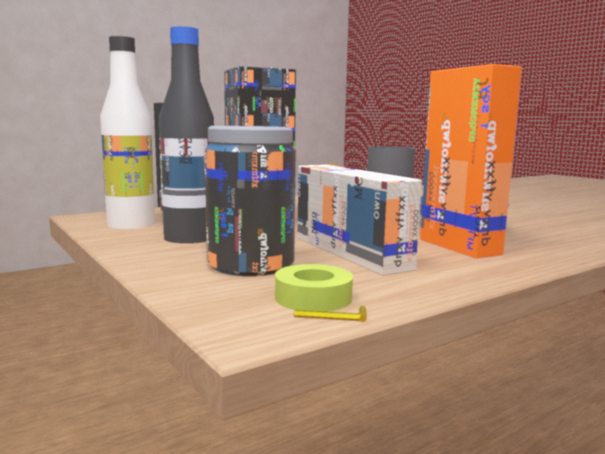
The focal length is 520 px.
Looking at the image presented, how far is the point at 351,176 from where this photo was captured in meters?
0.50

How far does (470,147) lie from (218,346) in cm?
34.3

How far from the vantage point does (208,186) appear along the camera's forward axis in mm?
456

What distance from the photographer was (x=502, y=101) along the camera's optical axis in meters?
0.51

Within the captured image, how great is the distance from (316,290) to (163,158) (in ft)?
0.91

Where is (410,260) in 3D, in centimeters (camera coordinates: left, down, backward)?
(-10.0, 3.1, -47.9)

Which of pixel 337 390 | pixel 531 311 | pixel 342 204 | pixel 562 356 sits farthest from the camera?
pixel 562 356

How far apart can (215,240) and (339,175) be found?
0.14 metres

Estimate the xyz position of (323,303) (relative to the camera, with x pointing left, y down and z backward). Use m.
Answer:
(-0.015, 0.056, -0.375)

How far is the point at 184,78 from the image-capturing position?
0.55 m

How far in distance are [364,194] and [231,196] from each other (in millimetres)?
126

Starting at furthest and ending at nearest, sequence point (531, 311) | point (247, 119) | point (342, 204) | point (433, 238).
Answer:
1. point (247, 119)
2. point (433, 238)
3. point (342, 204)
4. point (531, 311)

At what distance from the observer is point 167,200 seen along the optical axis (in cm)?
57.1

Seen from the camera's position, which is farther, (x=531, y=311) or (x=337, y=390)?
(x=337, y=390)

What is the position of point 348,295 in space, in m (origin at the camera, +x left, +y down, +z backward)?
(-0.034, 0.051, -0.388)

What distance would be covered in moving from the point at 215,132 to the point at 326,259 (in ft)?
0.55

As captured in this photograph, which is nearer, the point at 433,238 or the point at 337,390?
the point at 433,238

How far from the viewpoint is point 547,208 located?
85.6cm

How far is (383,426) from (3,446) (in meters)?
1.01

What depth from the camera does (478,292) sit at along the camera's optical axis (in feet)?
1.40

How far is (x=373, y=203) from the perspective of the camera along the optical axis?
46.9cm

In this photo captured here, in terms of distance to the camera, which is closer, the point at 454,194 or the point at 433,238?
the point at 454,194

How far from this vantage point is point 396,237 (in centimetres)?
46.6
